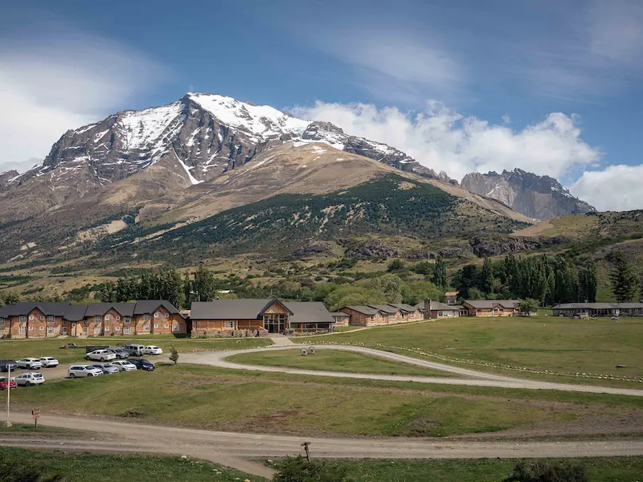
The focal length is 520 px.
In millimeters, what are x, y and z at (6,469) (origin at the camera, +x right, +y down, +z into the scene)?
(-11639, 8451, 19068)

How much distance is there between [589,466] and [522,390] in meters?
22.8

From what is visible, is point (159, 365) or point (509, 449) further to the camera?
point (159, 365)

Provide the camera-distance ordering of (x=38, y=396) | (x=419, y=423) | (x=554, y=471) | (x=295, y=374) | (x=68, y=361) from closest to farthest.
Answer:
(x=554, y=471)
(x=419, y=423)
(x=38, y=396)
(x=295, y=374)
(x=68, y=361)

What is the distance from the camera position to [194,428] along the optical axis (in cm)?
4140

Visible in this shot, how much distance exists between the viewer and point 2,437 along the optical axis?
36040 millimetres

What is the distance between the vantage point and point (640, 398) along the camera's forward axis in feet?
158

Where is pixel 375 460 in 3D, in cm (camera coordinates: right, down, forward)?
(334, 1361, 3252)

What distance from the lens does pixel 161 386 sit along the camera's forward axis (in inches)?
2193

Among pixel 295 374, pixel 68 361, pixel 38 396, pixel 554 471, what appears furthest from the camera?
pixel 68 361

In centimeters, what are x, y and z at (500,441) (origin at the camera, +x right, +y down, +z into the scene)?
(1240, 1395, 3674)

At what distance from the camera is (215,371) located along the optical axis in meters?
65.6

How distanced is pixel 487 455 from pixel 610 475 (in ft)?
22.9

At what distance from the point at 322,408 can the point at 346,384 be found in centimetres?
1074

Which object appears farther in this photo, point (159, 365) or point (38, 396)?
point (159, 365)

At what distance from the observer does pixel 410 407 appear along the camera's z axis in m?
46.8

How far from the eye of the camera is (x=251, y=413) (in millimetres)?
45786

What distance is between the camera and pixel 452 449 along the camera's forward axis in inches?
1382

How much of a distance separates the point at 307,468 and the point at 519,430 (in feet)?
79.8

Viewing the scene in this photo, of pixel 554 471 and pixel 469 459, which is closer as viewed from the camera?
pixel 554 471

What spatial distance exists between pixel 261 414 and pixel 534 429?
2190 cm

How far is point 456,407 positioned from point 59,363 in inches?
2214

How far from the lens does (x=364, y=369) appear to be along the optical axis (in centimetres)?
6652
